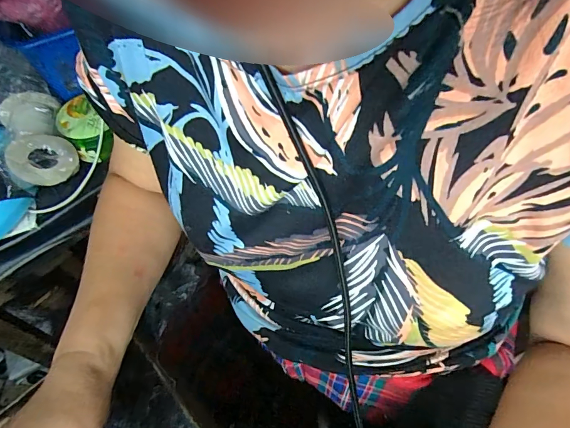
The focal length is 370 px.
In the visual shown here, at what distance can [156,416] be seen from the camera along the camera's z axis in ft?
0.94

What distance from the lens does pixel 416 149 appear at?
177 millimetres

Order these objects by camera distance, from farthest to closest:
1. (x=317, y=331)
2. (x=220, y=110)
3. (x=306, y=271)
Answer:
1. (x=317, y=331)
2. (x=306, y=271)
3. (x=220, y=110)

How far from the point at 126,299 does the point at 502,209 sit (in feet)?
0.93

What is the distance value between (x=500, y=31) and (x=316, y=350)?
28.3cm

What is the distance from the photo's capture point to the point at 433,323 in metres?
0.22

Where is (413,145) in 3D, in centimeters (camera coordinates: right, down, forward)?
(6.1, -3.2, 17.6)

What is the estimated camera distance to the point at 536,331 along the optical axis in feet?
0.87

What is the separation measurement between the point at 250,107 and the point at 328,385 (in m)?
0.31

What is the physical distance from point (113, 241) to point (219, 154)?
0.17 m

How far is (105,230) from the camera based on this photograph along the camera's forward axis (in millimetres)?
353

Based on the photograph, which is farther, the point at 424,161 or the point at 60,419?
the point at 60,419

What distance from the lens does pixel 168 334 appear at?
1.733ft

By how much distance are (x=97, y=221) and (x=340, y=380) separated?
292 millimetres

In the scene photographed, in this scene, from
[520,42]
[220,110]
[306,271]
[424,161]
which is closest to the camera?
[520,42]

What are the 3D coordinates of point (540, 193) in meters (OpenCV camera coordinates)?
(0.119, -0.009, 0.173)

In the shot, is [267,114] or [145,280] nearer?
[267,114]

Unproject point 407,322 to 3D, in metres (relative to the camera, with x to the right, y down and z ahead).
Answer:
(0.078, 0.069, 0.233)

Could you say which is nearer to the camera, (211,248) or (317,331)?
(211,248)

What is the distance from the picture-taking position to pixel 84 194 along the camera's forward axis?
55.9 centimetres

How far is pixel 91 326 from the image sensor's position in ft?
0.95

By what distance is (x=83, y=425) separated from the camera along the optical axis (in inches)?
9.22

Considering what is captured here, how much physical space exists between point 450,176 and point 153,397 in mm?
274
